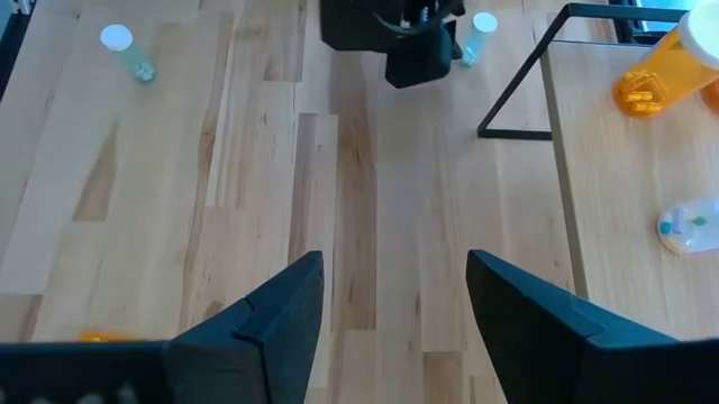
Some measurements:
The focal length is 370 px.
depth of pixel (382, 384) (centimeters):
33.0
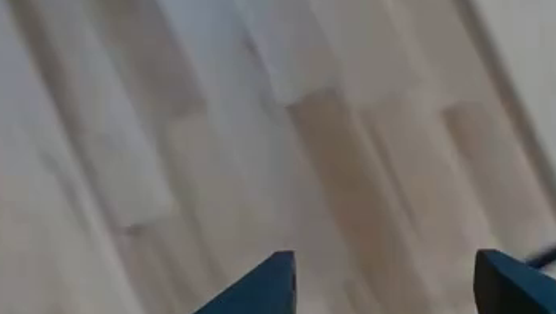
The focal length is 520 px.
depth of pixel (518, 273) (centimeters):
8.6
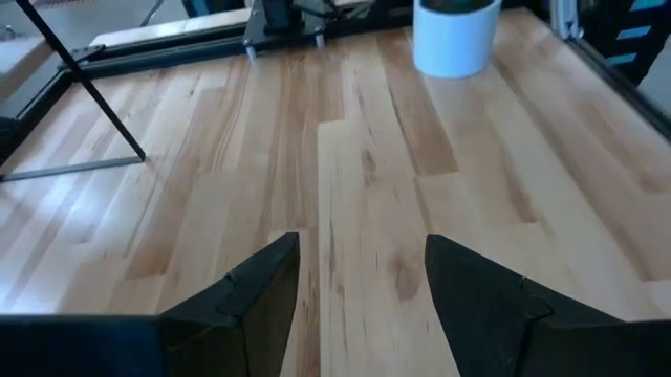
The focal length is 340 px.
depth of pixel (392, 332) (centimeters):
23.3
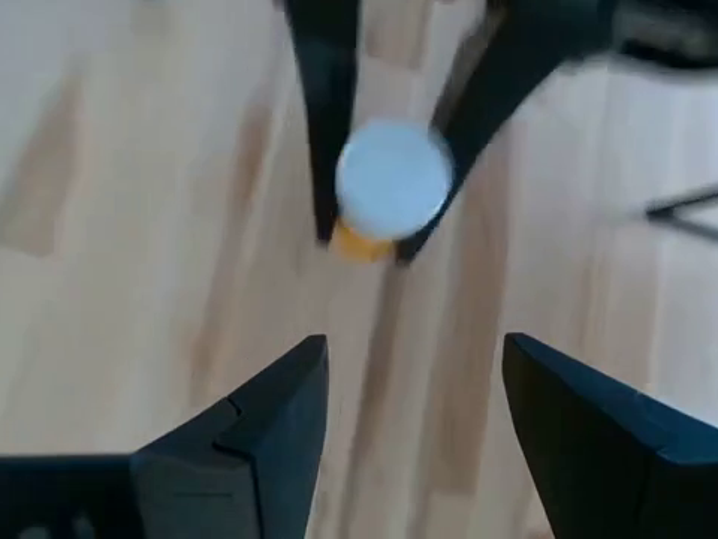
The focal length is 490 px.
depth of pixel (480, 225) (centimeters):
32.4
